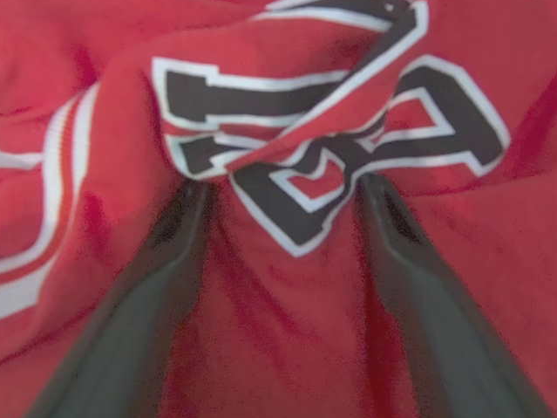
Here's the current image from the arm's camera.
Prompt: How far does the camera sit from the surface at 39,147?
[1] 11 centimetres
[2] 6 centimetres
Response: [1] 11 centimetres

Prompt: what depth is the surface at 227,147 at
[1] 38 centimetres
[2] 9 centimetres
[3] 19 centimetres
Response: [2] 9 centimetres

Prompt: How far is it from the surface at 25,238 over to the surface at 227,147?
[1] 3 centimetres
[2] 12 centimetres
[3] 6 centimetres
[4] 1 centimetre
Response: [3] 6 centimetres

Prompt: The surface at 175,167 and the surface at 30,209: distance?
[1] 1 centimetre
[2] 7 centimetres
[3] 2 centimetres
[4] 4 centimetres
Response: [4] 4 centimetres

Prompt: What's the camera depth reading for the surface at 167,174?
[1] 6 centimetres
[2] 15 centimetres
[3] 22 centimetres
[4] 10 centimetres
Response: [4] 10 centimetres

